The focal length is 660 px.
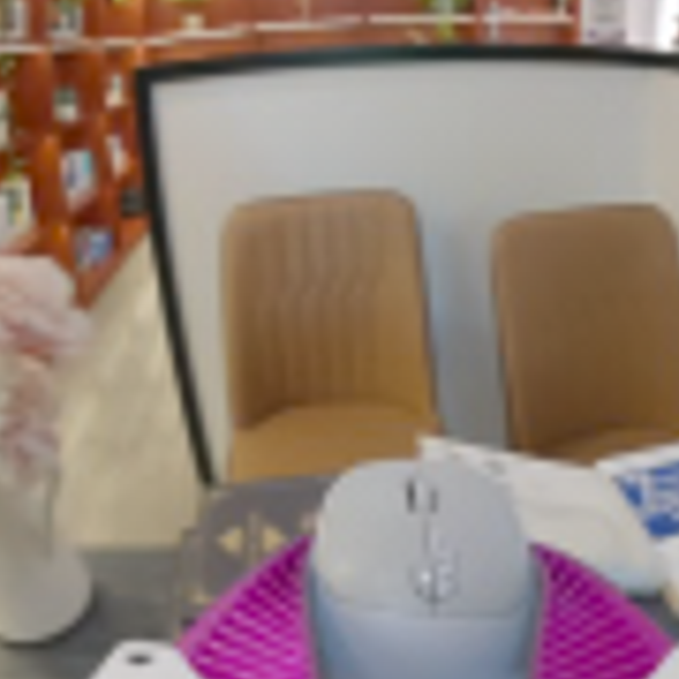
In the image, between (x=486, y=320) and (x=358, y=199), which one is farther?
(x=486, y=320)

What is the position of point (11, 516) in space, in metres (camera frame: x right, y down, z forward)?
(-0.272, 0.147, 0.479)

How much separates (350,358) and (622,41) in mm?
982

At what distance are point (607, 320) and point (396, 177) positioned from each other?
1.831 ft

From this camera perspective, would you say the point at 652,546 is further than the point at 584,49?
No

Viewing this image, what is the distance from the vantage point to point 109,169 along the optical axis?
12.495 feet

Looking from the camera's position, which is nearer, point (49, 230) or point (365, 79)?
point (365, 79)

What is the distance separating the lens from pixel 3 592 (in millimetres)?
488

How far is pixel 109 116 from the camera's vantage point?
374.1 cm

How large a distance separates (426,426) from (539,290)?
0.36 metres

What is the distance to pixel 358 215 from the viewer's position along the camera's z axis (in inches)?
51.23

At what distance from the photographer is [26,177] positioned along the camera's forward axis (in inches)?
109.35

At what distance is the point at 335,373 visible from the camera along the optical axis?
4.455 feet

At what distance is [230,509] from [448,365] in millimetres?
1049

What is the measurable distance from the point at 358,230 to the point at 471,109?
371mm

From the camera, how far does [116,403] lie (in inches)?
107.87

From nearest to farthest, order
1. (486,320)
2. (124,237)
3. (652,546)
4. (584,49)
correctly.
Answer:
(652,546) → (584,49) → (486,320) → (124,237)

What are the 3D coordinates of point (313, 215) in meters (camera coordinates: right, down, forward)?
(-0.055, -0.246, 1.297)

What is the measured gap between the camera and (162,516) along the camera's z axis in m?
2.08

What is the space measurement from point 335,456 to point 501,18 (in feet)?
12.97

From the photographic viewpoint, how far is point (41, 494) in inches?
18.97

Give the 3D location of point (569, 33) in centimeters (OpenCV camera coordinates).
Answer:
(160.8, -218.1, 415.3)

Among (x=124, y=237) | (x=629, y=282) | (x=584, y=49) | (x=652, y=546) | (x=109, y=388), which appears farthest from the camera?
(x=124, y=237)
